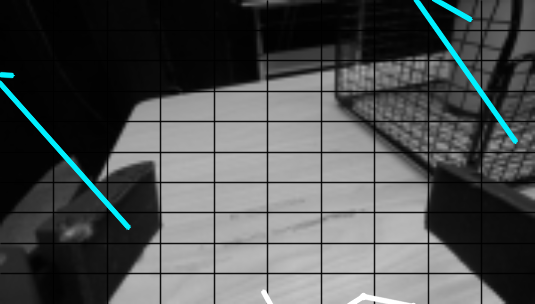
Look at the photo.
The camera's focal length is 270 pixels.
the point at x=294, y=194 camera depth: 228 millimetres
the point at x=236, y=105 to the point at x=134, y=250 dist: 345 millimetres
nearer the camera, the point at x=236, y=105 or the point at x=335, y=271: The point at x=335, y=271
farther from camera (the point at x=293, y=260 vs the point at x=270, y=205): The point at x=270, y=205
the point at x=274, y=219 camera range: 206 millimetres
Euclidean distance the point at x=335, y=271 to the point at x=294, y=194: 77 millimetres
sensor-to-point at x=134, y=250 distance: 74 millimetres
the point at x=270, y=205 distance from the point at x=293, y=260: 55 millimetres
